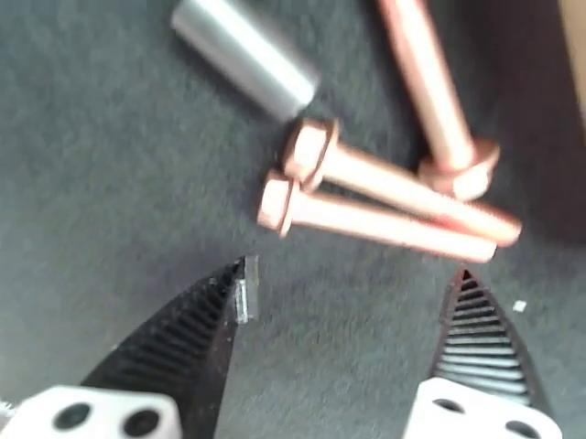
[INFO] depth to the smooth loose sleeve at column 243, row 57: 10.6cm
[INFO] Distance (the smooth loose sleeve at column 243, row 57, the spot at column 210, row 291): 6.3cm
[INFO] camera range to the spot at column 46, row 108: 13.3cm
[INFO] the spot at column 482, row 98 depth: 11.0cm
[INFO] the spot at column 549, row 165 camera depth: 11.5cm
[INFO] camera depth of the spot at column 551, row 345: 14.6cm
